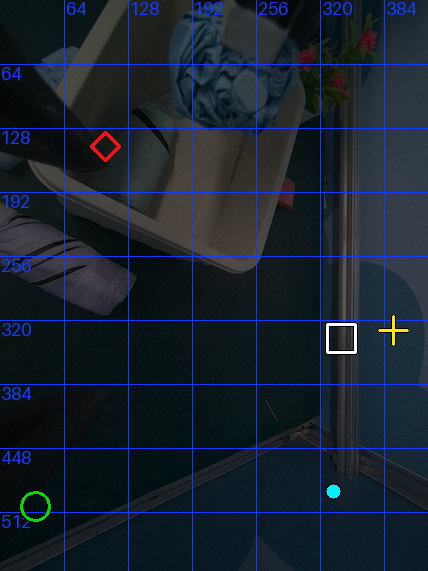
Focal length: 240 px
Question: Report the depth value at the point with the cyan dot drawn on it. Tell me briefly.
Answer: 45.3 cm.

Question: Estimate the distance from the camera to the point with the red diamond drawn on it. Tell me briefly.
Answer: 31.7 cm from the camera.

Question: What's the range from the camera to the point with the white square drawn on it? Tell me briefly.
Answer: Depth: 51.6 cm.

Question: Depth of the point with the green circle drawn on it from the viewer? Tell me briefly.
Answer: It's roughly 30.2 cm from the lens.

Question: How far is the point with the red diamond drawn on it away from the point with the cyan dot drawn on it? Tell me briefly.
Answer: Best guess: 67.6 cm.

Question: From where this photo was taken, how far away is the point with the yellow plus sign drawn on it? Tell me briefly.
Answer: Its depth is about 48.3 cm.

